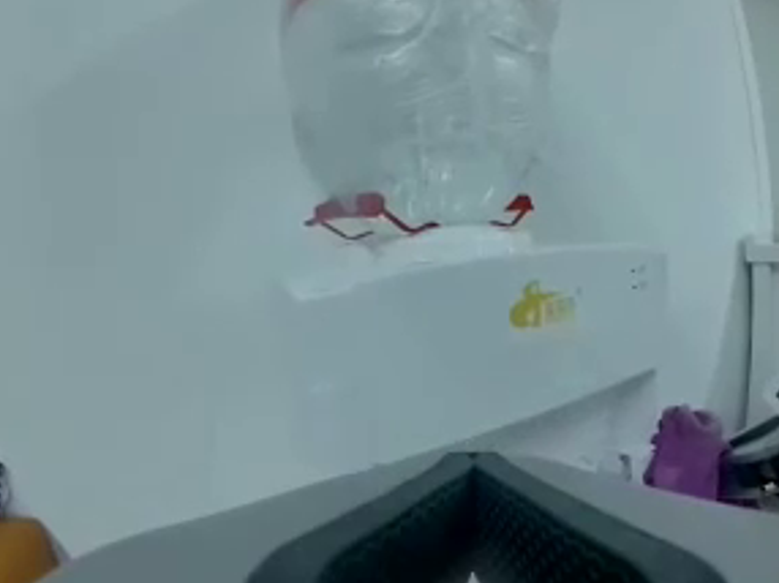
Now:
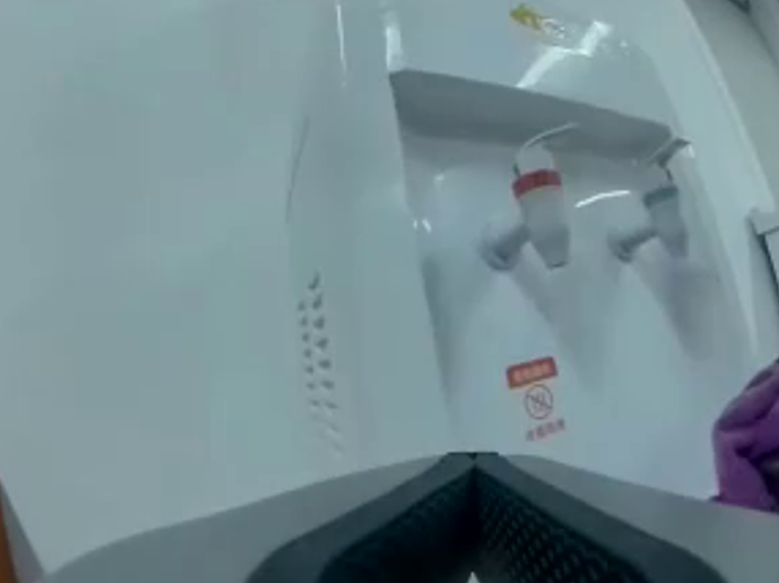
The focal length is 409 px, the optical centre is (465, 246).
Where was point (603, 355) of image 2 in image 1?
hidden
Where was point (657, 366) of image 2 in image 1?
hidden
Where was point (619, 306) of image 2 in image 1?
hidden
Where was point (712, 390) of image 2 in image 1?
hidden
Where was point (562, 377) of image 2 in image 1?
out of view
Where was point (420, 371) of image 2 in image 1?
out of view
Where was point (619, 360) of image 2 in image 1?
hidden
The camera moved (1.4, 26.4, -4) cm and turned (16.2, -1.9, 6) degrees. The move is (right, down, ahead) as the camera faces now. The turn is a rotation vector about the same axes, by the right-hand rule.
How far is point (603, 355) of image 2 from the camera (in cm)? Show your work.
Same point in image 1: hidden, so can't triangulate
Depth ≈ 24.8 cm
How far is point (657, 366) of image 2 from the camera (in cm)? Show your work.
Same point in image 1: hidden, so can't triangulate
Depth ≈ 27.0 cm
